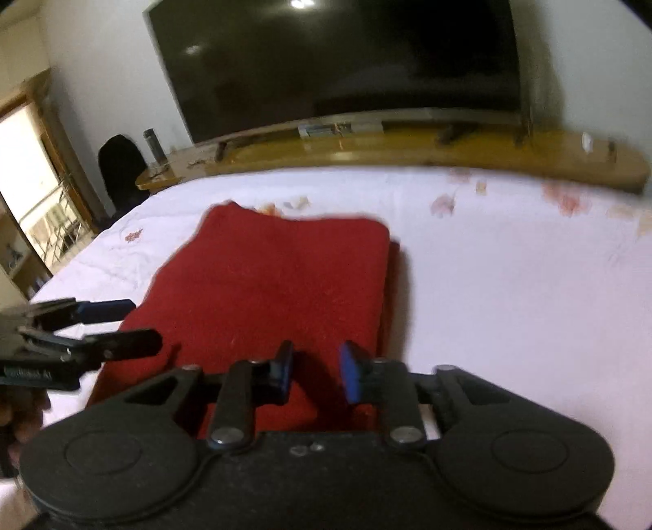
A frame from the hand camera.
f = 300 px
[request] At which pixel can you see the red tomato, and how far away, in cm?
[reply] No red tomato in view, so I can't say.
[request] Give the pixel coordinates of the garment.
[reply] (277, 277)
